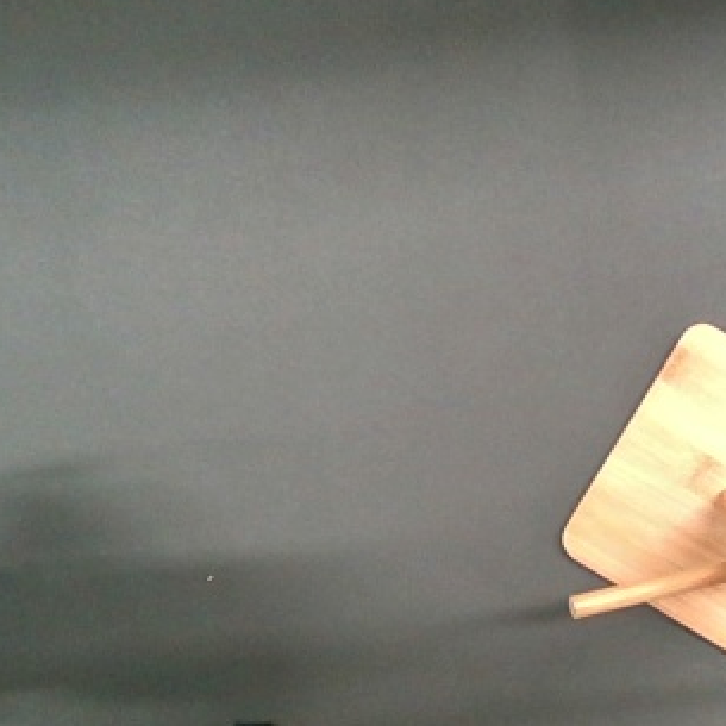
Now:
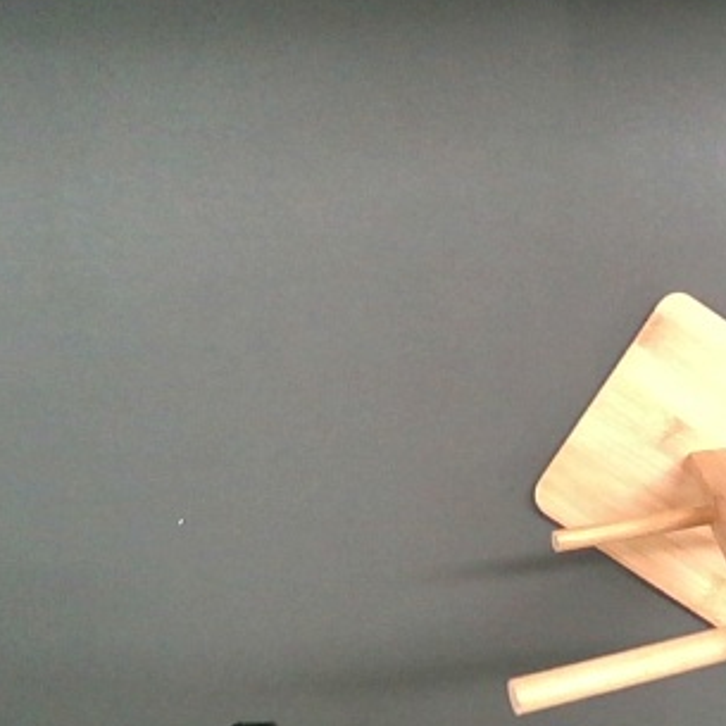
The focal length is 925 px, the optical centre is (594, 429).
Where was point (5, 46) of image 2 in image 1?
[13, 110]
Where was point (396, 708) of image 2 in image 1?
out of view
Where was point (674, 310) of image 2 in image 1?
[698, 343]
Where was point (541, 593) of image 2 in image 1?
[574, 639]
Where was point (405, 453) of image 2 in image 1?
[428, 500]
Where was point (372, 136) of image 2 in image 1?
[378, 178]
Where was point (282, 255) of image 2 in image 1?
[294, 305]
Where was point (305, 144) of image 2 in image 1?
[312, 189]
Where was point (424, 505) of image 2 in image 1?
[450, 553]
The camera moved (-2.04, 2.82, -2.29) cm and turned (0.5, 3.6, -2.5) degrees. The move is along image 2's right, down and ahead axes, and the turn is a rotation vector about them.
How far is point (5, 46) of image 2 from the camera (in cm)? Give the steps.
In image 1: (13, 110)
Lens distortion: too large to triangulate
Depth by eye: about 56.4 cm
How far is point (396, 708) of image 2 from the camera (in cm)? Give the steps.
In image 1: out of view, so can't triangulate
Depth by eye: about 60.3 cm
